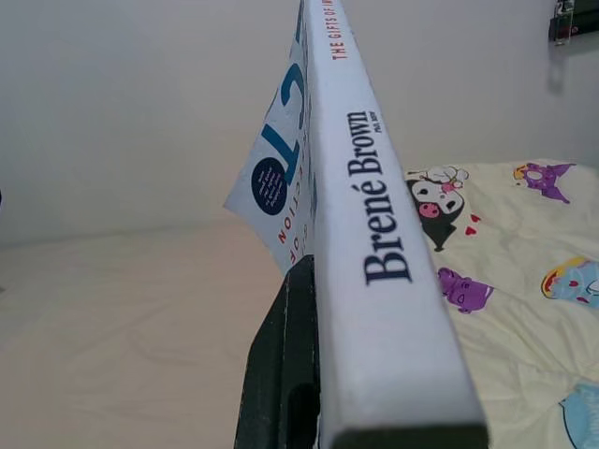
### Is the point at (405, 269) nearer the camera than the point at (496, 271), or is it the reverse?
It looks like the point at (405, 269) is nearer.

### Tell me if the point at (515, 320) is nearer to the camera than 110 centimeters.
yes

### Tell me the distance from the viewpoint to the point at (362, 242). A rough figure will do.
About 7 centimeters.

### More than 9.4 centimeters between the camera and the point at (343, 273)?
no

